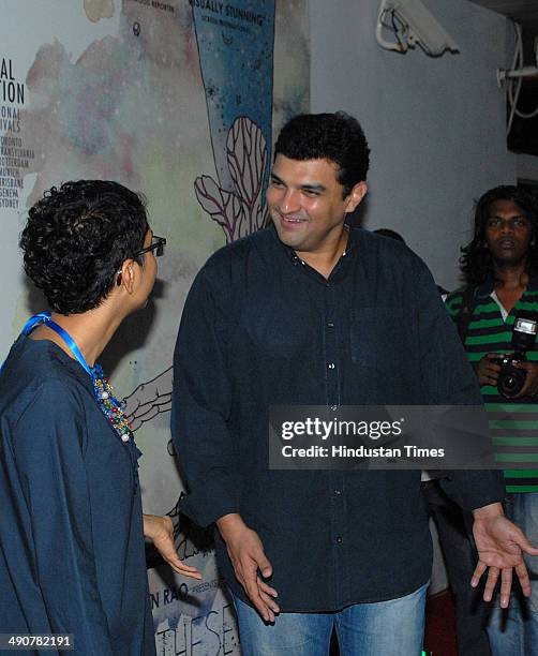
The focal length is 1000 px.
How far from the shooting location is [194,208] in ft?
11.0

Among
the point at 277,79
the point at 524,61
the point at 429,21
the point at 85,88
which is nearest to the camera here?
the point at 85,88

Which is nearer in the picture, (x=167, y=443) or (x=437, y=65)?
(x=167, y=443)

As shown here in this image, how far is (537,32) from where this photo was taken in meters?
5.97

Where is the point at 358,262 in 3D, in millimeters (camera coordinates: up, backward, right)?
(153, -2314, 207)

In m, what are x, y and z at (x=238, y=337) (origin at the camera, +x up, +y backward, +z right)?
(-0.02, -2.22, -0.07)

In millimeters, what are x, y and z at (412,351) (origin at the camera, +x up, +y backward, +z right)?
(-53, -2318, 332)

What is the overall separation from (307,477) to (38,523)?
813 millimetres

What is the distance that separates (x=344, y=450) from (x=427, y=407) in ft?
0.77

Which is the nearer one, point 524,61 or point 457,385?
point 457,385

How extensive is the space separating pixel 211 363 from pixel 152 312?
106 centimetres

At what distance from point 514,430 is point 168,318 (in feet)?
3.88

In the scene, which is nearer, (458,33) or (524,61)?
(458,33)

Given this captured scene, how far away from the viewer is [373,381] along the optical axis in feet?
7.29

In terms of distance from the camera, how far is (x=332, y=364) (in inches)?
86.8

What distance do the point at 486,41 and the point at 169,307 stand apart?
2.95 metres

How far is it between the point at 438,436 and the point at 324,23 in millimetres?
2206

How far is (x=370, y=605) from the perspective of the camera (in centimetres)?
221

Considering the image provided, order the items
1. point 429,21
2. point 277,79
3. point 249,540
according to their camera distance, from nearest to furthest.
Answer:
point 249,540 → point 277,79 → point 429,21

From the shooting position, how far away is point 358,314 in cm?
225

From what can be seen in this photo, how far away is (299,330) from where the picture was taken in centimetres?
221

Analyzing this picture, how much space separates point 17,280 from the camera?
2.76 m

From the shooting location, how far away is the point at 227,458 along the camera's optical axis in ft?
7.30
